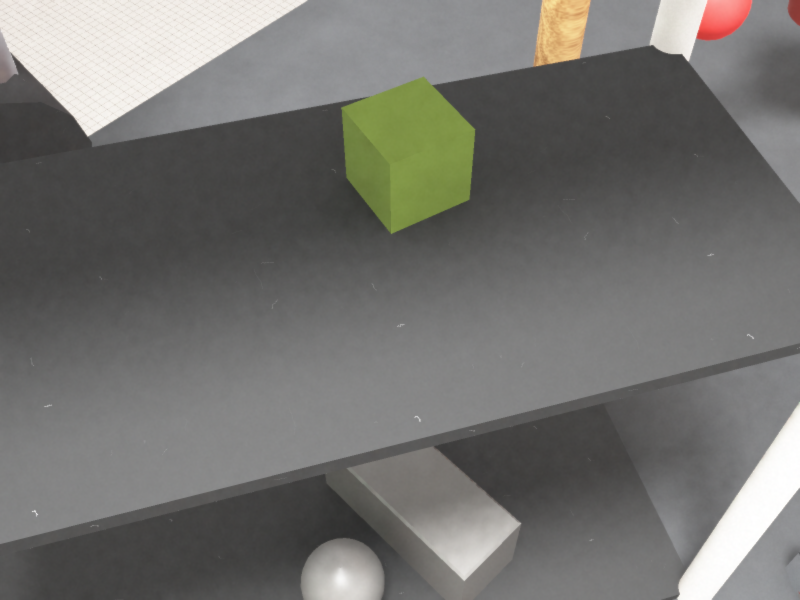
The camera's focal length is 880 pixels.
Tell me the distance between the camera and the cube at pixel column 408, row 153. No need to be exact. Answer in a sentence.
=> From where the picture was taken, the cube at pixel column 408, row 153 is about 0.28 meters away.
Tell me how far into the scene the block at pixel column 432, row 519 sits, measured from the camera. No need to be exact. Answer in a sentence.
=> From where the picture was taken, the block at pixel column 432, row 519 is about 0.44 meters away.
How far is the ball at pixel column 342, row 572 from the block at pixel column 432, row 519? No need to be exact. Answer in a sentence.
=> The distance separating the ball at pixel column 342, row 572 and the block at pixel column 432, row 519 is roughly 0.05 meters.
